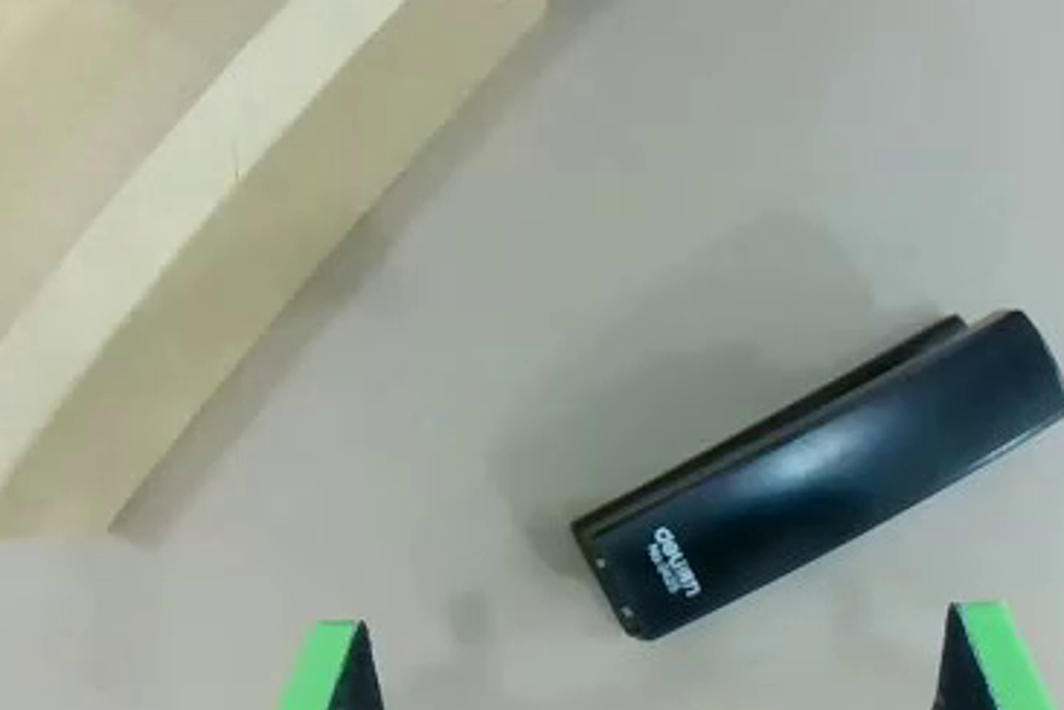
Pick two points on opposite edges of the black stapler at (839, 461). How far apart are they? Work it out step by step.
Real size ≈ 11.4 cm
Edge pixels: (601, 591), (1048, 348)
Size in pixels = √((1048 − 601)² + (591 − 348)²) = 509 px
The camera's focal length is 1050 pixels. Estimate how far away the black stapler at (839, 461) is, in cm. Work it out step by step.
Distance = focal length × real size / size in pixels = 1050 × 11.4 / 509 = 23.5 cm
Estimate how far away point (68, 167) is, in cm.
25.1
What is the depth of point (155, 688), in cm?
23.6
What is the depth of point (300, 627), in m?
0.244
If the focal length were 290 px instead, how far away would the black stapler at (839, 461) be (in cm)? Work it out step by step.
Distance = focal length × real size / size in pixels = 290 × 11.4 / 509 = 6.5 cm
